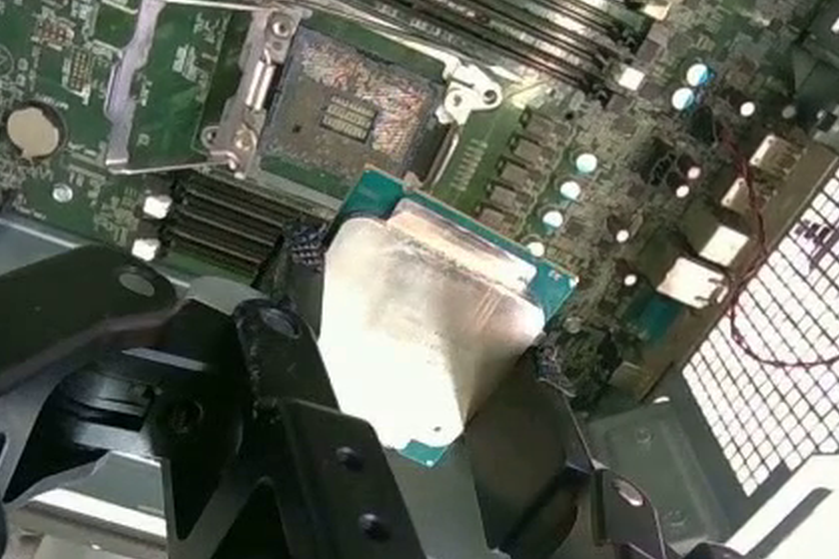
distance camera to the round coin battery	308mm
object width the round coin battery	22mm
